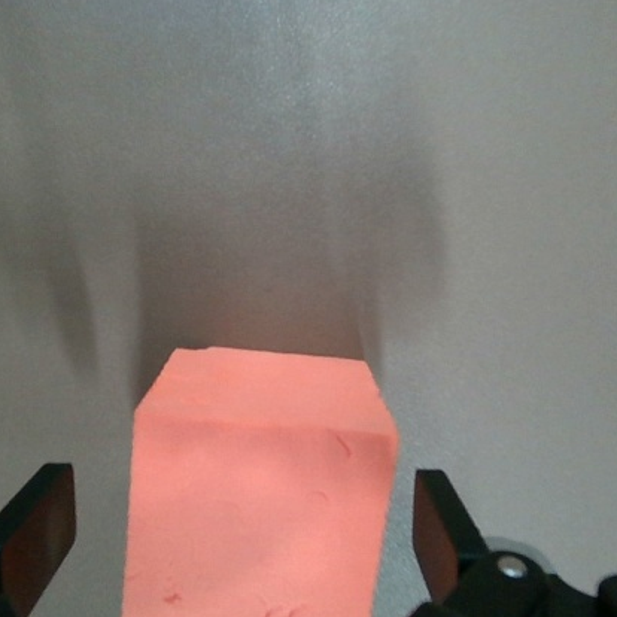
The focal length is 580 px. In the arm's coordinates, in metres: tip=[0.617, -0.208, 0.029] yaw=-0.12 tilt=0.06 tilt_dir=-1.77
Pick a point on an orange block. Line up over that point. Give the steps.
Orange block: pixel (255, 507)
Where the gripper would land: (245, 499)
Error right in the image ≈ 0.005 m
Error up in the image ≈ 0.012 m
Image right, in the arm's axes = (cos(yaw), sin(yaw)) = (cos(-0.12), sin(-0.12)) = (0.993, -0.120)
Image up, in the arm's axes = (-sin(yaw), cos(yaw)) = (0.120, 0.993)
Move = error right * image right + error up * image up = 0.005 * (0.993, -0.120) + 0.012 * (0.120, 0.993) = (0.006, 0.011) m
Goal = tip + move = (0.617, -0.208) + (0.006, 0.011) = (0.623, -0.197) m
Distance to move = sqrt(0.006^2 + 0.011^2) = 0.013 m
Lined up to begin with (within 0.02 m)? 0.013 < 0.02, so yes
